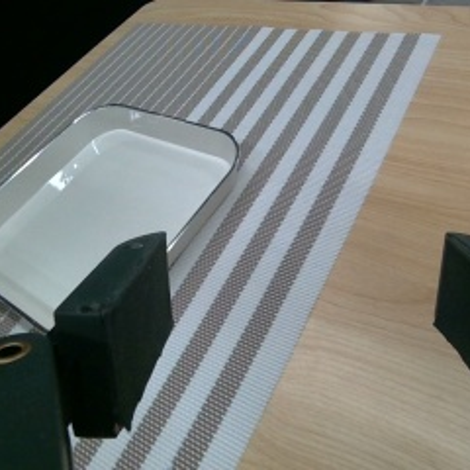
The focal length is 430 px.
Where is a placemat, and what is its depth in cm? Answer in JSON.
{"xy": [306, 91], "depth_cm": 29.9}
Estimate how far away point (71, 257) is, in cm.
25.8
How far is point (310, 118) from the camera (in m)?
0.280
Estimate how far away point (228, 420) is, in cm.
17.9
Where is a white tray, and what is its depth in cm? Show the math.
Location: (130, 177)
Edges: (4, 299), (195, 125)
Size in the image = √((195 − 4)² + (299 − 125)²) = 258 px
Physical size ≈ 15.9 cm
Distance = focal length × physical size / size in the image = 430 × 15.9 / 258 = 26.5 cm
